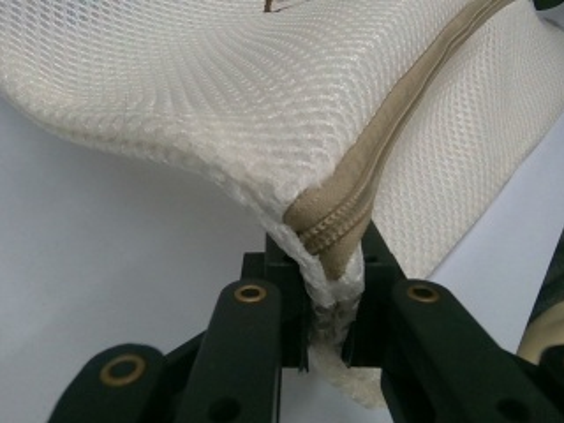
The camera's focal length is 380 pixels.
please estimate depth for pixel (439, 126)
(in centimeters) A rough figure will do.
16 centimetres
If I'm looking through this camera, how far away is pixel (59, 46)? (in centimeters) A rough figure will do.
12 centimetres
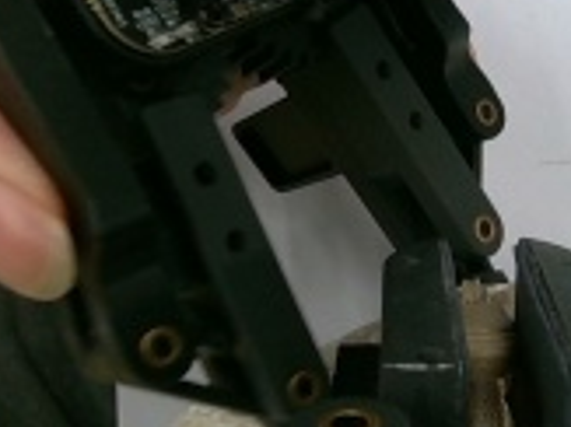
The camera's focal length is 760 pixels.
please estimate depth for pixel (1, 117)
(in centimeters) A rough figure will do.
11 centimetres
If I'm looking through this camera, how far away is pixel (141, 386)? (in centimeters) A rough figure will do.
11 centimetres
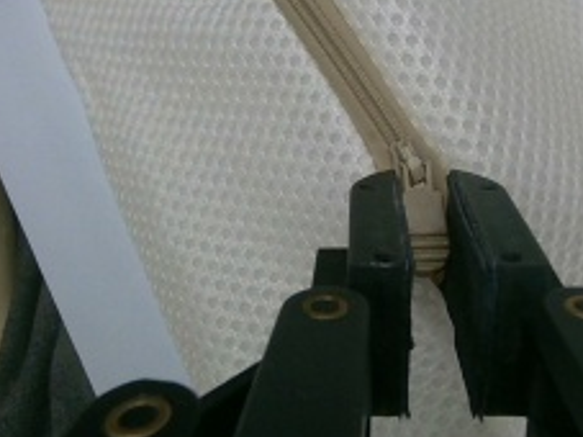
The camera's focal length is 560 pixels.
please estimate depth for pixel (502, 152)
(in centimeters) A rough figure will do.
11 centimetres
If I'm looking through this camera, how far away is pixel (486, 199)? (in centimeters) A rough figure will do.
9 centimetres
